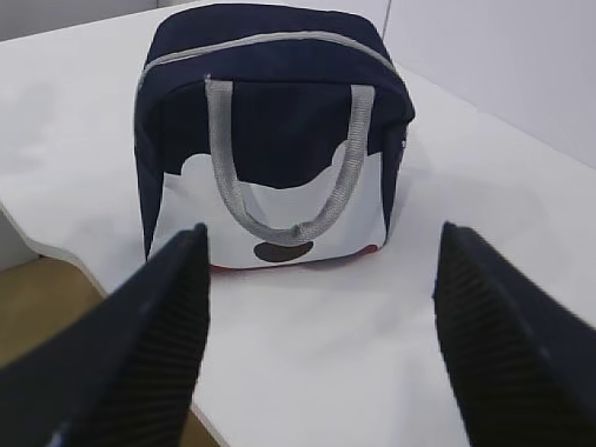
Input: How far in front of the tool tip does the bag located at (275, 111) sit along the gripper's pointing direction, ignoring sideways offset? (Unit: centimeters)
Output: 31.3
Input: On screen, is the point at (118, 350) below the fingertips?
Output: yes
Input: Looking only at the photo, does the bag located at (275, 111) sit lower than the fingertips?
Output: no
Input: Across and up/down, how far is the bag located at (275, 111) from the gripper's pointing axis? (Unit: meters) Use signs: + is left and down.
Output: +0.031, +0.084
